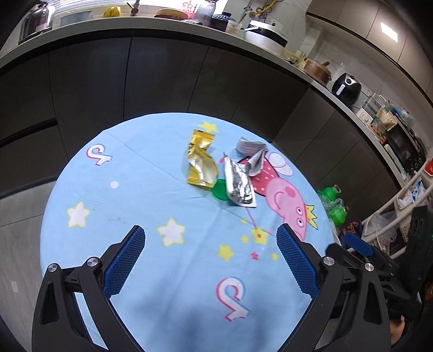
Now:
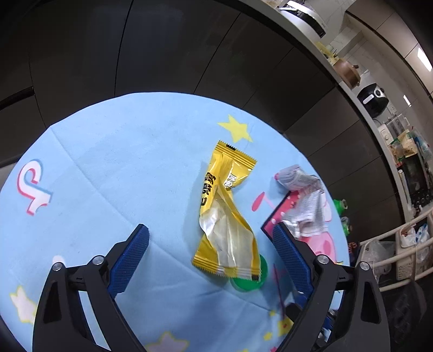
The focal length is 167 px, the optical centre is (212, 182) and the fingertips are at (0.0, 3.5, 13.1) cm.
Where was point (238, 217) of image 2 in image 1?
[209, 160]
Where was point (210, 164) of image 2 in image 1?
[191, 139]
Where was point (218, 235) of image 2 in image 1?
[199, 167]
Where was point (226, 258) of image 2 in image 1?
[204, 177]
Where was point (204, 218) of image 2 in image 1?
[189, 157]
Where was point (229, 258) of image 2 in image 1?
[206, 179]
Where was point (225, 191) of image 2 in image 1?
[200, 149]
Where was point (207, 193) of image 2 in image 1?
[190, 149]
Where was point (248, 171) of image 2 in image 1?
[211, 140]
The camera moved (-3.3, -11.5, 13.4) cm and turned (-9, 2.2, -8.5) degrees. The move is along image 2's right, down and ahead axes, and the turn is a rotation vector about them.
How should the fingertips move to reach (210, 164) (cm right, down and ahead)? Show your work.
In image 1: (191, 139)
Lens distortion: small
With the camera's turn undone = (191, 139) rotated by (9, -2.2, 8.5) degrees = (192, 106)
Disparity in y = 106 - 164 = -58 px
Pixels from centre = 106 - 182 = -76 px
Depth = (focal length · move down - pixels from centre · move ahead) / disparity = (167 · (-11.5) - (-76) · 13.4) / (-58) = (-1920.5 - (-1018.4)) / (-58) = -902.1 / (-58) = 15.6 cm
Right of the camera = (x - centre x) · depth / focal length = (210 - 212) · 15.6 / 167 = -0.2 cm
Down from the camera = (y - centre y) · depth / focal length = (164 - 182) · 15.6 / 167 = -1.7 cm
From the fingertips = (right, down, depth) - fingertips = (-0.2, -1.7, 15.6) - (0.0, 3.5, 13.1) = (-0.2, -5.2, 2.5) cm
Between the fingers? no
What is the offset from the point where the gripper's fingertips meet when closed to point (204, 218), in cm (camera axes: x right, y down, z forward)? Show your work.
In image 1: (189, 157)
Lens distortion: small
With the camera's turn undone = (189, 157) rotated by (9, -2.2, 8.5) degrees = (188, 125)
Disparity in y = 125 - 218 = -93 px
Pixels from centre = 125 - 182 = -57 px
Depth = (focal length · move down - pixels from centre · move ahead) / disparity = (167 · (-11.5) - (-57) · 13.4) / (-93) = (-1920.5 - (-763.8)) / (-93) = -1156.7 / (-93) = 12.4 cm
Right of the camera = (x - centre x) · depth / focal length = (204 - 212) · 12.4 / 167 = -0.6 cm
Down from the camera = (y - centre y) · depth / focal length = (218 - 182) · 12.4 / 167 = 2.7 cm
From the fingertips = (right, down, depth) - fingertips = (-0.6, 2.7, 12.4) - (0.0, 3.5, 13.1) = (-0.6, -0.8, -0.7) cm
Between the fingers? yes
